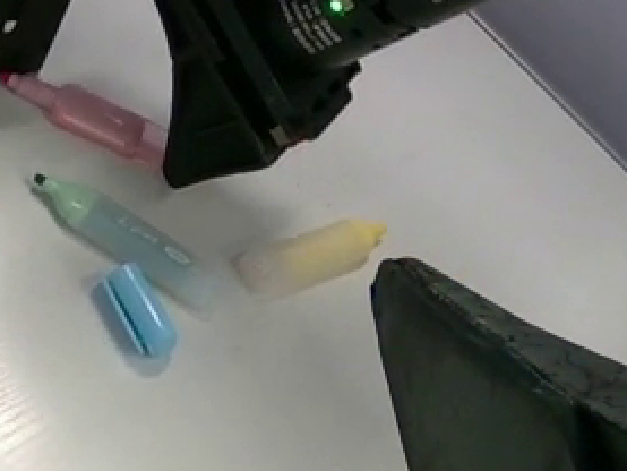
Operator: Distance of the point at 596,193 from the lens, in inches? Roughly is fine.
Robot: That's 26 inches.
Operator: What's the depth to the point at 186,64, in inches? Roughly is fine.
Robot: 15 inches, roughly.
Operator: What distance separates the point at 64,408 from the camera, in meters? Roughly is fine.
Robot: I'd say 0.35 meters.
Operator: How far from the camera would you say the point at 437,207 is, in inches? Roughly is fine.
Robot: It's roughly 22 inches from the lens.
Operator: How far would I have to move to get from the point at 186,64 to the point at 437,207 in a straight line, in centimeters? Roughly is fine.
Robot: Roughly 22 centimeters.
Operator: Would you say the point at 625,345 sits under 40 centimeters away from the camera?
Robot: no
